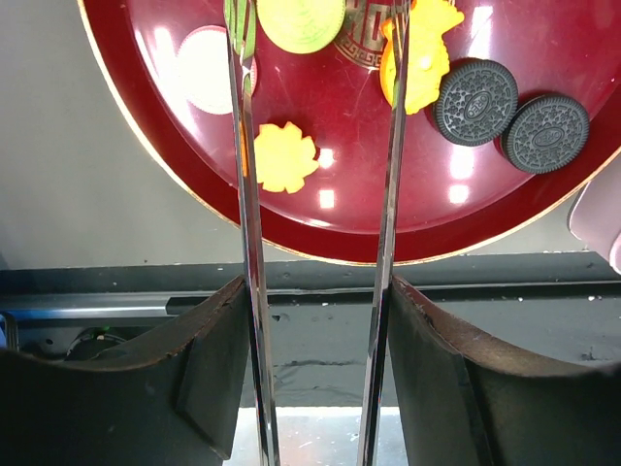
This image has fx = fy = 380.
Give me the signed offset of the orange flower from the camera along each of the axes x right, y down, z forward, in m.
(-0.019, -0.046, 0.222)
